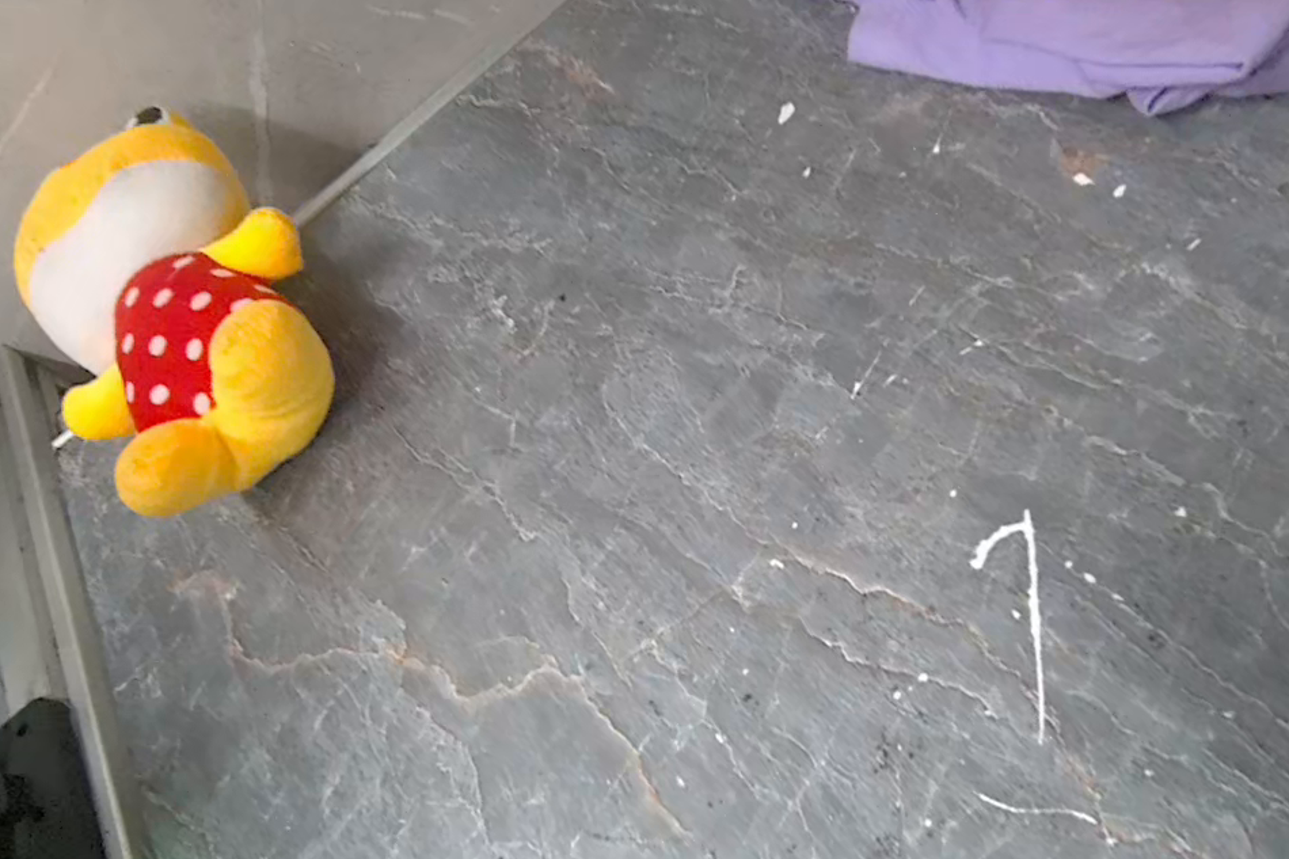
Is a right pan the correct fix for the yellow plush toy being off-centre? Answer: No.
For someone facing the lens head-on, which arm, right or left, could reach the yellow plush toy without crossing their body? Answer: Right.
